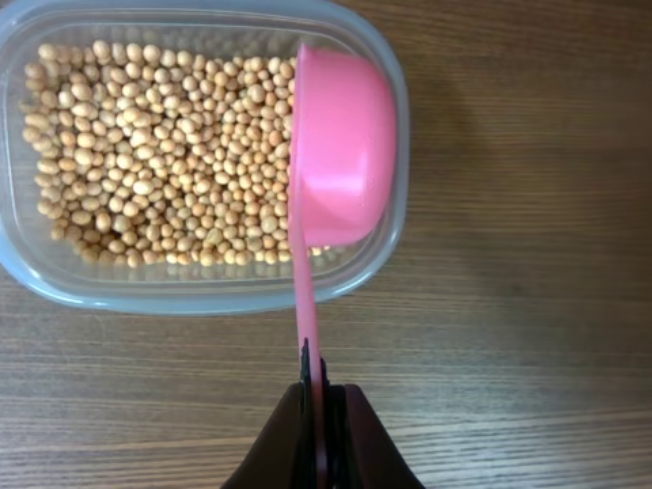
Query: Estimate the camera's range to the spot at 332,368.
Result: 26.0cm
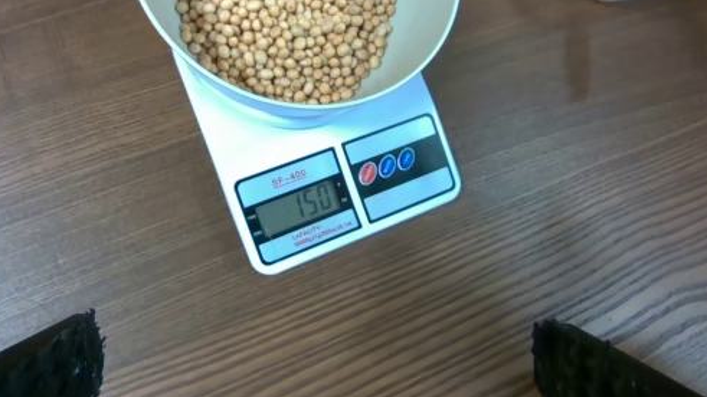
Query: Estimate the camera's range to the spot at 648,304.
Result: 37.0cm
